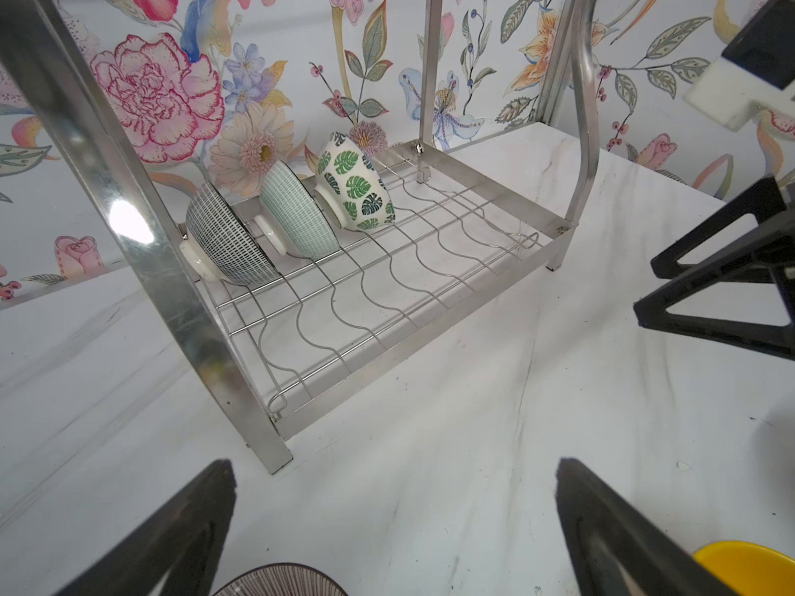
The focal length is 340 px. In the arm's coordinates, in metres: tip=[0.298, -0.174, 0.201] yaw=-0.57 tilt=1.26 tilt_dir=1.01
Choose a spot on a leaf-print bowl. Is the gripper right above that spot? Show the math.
Leaf-print bowl: pixel (352, 189)
Going straight down, the gripper lands at: (399, 583)
Offset right in the picture ≈ -0.044 m
Offset up in the picture ≈ 0.301 m
Picture right, in the arm's axes = (cos(yaw), sin(yaw)) = (cos(-0.57), sin(-0.57)) = (0.842, -0.540)
Picture up, in the arm's axes = (-sin(yaw), cos(yaw)) = (0.540, 0.842)
Move = offset right · picture right + offset up · picture up = -0.044 · (0.842, -0.540) + 0.301 · (0.540, 0.842) = (0.125, 0.277) m
New position = tip + move = (0.298, -0.174) + (0.125, 0.277) = (0.423, 0.103) m
Distance to move = √(0.125² + 0.277²) = 0.304 m
Lined up (within 0.02 m)? 0.304 ≥ 0.02, so no
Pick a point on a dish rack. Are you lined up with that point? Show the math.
Dish rack: pixel (299, 340)
Going straight down, the gripper lands at: (399, 583)
Offset right in the picture ≈ -0.105 m
Offset up in the picture ≈ 0.194 m
Picture right, in the arm's axes = (cos(yaw), sin(yaw)) = (cos(-0.57), sin(-0.57)) = (0.842, -0.540)
Picture up, in the arm's axes = (-sin(yaw), cos(yaw)) = (0.540, 0.842)
Move = offset right · picture right + offset up · picture up = -0.105 · (0.842, -0.540) + 0.194 · (0.540, 0.842) = (0.016, 0.220) m
New position = tip + move = (0.298, -0.174) + (0.016, 0.220) = (0.314, 0.046) m
Distance to move = √(0.016² + 0.220²) = 0.221 m
Lined up (within 0.02 m)? 0.221 ≥ 0.02, so no
